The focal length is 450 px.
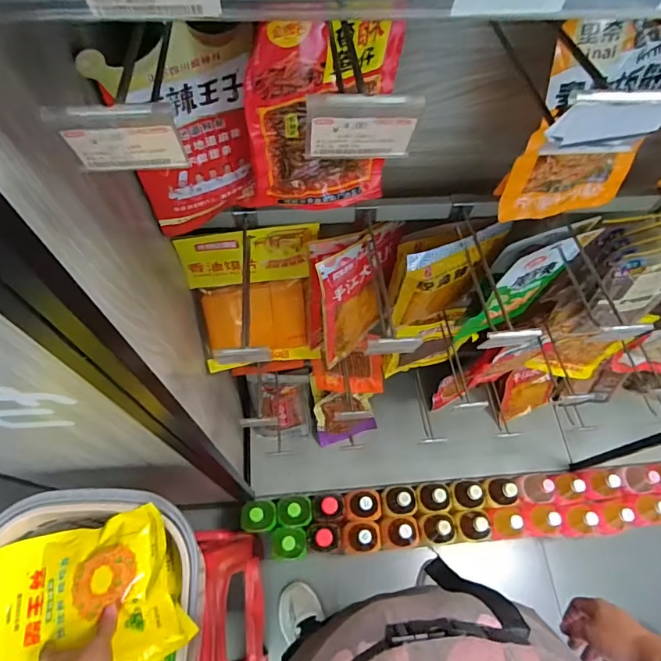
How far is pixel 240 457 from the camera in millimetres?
1202

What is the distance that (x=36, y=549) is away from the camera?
66.4cm

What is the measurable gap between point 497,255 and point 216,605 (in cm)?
81.7

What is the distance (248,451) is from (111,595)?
680 mm

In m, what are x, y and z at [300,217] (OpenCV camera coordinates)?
(-0.042, -0.158, 0.635)

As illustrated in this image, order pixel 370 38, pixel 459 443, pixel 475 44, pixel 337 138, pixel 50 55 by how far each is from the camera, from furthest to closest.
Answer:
pixel 459 443 > pixel 475 44 > pixel 370 38 > pixel 50 55 > pixel 337 138

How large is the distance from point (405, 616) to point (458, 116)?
1.856ft

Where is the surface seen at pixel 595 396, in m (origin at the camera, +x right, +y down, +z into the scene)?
(0.792, 0.197, 1.351)

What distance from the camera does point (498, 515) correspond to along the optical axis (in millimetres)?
1196

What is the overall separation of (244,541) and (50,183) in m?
1.147

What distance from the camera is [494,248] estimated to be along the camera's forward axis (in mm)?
685

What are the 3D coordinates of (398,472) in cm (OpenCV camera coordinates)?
(19.4, 40.8, 130.2)

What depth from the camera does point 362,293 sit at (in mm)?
725

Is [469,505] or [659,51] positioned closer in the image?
[659,51]

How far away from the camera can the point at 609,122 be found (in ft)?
0.837

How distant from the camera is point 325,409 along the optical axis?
1.190 metres

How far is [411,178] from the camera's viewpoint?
2.192ft

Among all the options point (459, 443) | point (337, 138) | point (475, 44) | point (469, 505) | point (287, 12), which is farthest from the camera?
point (459, 443)

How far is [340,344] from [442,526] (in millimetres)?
634

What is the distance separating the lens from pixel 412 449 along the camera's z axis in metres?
1.322

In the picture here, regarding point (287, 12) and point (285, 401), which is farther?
point (285, 401)

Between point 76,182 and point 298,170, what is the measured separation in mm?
227

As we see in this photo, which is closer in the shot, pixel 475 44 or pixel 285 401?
pixel 475 44
